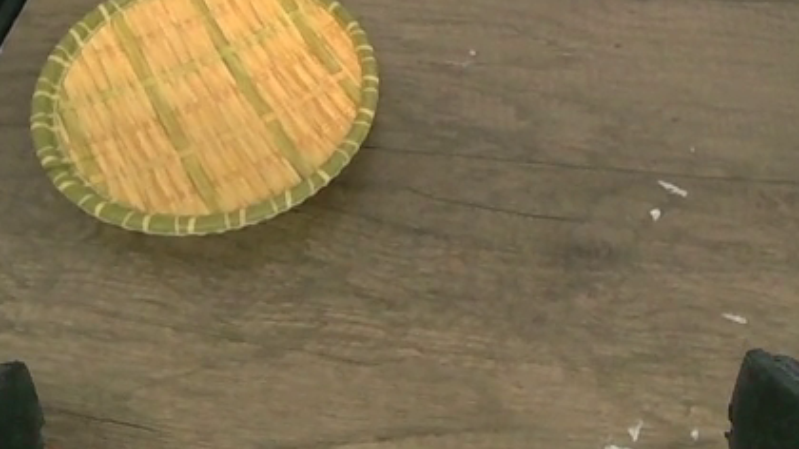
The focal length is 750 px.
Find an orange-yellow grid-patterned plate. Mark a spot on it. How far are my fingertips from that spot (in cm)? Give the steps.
Where the fingertips would meet: at (385, 403), depth ≈ 9.5 cm
Orange-yellow grid-patterned plate: at (210, 96), depth ≈ 40.5 cm
Forward = object depth - fingertip depth = 40.5 - 9.5 = 31.0 cm
Right of the fingertips ≈ -9.3 cm
Down from the fingertips ≈ -5.4 cm
Distance = √(forward² + right² + down²) = √(31.0² + (-9.3)² + (-5.4)²) = 32.8 cm
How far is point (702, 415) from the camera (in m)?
0.312
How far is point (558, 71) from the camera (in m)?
0.427
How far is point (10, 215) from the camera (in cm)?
36.9
